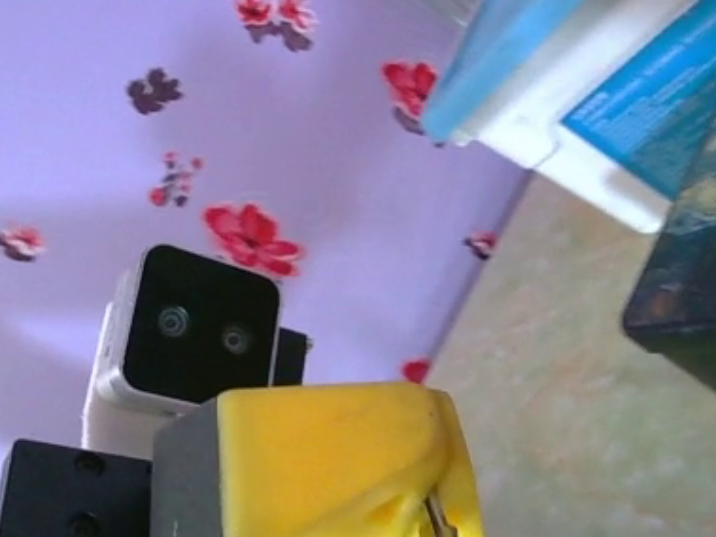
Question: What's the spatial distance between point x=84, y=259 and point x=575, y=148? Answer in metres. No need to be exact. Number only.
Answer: 0.51

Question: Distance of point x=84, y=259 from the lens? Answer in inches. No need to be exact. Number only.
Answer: 29

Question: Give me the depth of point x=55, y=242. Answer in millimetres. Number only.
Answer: 743

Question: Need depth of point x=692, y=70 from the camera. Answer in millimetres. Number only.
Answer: 401

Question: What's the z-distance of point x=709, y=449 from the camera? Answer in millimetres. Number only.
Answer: 354

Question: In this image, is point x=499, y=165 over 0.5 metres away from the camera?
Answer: Yes

